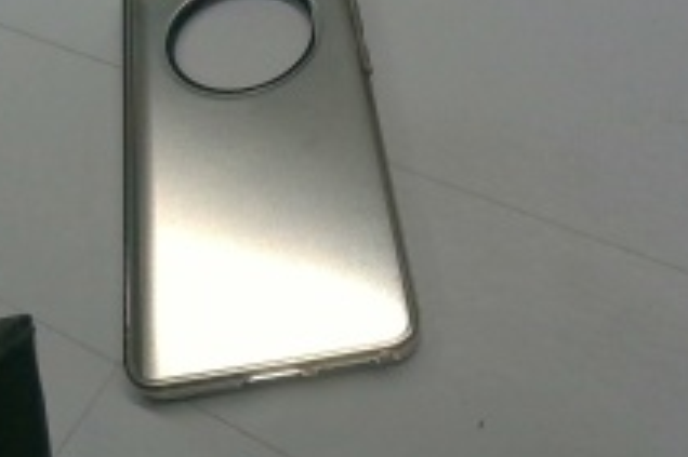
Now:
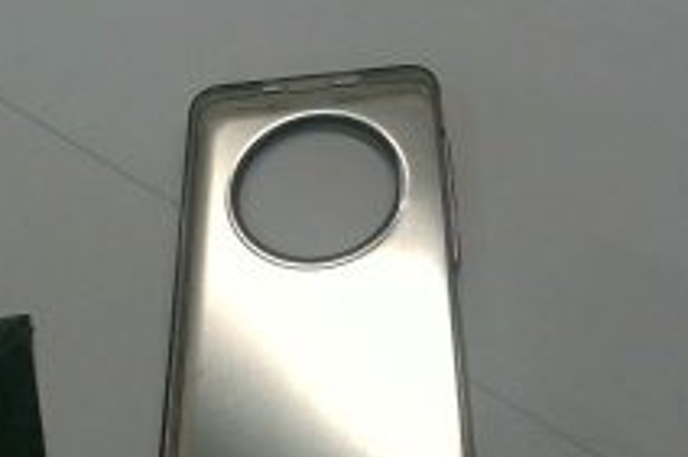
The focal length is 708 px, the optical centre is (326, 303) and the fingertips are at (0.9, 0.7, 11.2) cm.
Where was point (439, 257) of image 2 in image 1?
[352, 73]
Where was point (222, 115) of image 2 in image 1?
out of view
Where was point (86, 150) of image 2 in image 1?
[30, 33]
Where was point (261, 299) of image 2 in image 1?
[201, 124]
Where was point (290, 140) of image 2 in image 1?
[214, 5]
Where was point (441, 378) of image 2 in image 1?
[361, 161]
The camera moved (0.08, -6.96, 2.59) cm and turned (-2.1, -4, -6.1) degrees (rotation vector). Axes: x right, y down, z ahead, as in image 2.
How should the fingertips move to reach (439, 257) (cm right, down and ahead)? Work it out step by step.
In image 1: (352, 73)
Lens distortion: small
Without the rotation = (352, 73) rotated by (2.1, 4, 6.1) degrees = (428, 49)
Disparity in y = 49 - 257 = -208 px
Pixels from centre = 49 - 303 = -254 px
Depth = (focal length * move down - pixels from centre * move ahead) / disparity = (708 * (-6.96) - (-254) * 2.59) / (-208) = (-4927.68 - (-657.86)) / (-208) = -4269.82 / (-208) = 20.5 cm
Right of the camera = (x - centre x) * depth / focal length = (439 - 326) * 20.5 / 708 = 3.3 cm
Down from the camera = (y - centre y) * depth / focal length = (257 - 303) * 20.5 / 708 = -1.3 cm
From the fingertips = (right, down, depth) - fingertips = (3.3, -1.3, 20.5) - (0.9, 0.7, 11.2) = (2.4, -2.0, 9.3) cm
Is that point where the fingertips would close? no
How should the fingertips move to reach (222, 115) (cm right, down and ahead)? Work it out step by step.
In image 1: out of view, so can't triangulate
Depth ~ 24.0 cm
Right of the camera = (x - centre x) * depth / focal length = (222 - 326) * 24.0 / 708 = -3.5 cm
Down from the camera = (y - centre y) * depth / focal length = (115 - 303) * 24.0 / 708 = -6.4 cm
From the fingertips = (right, down, depth) - fingertips = (-3.5, -6.4, 24.0) - (0.9, 0.7, 11.2) = (-4.4, -7.1, 12.8) cm
Is that point where the fingertips would close? no
